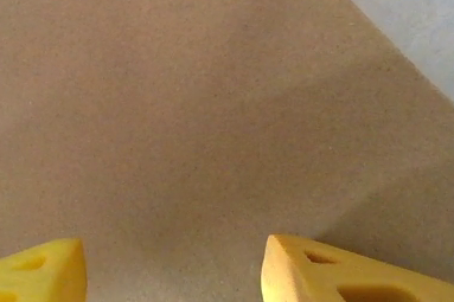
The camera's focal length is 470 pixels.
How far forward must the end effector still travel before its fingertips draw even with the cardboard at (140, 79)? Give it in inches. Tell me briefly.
1.2 in.
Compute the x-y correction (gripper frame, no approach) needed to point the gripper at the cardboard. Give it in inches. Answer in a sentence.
Jog 0.3 in left and 1.0 in up.
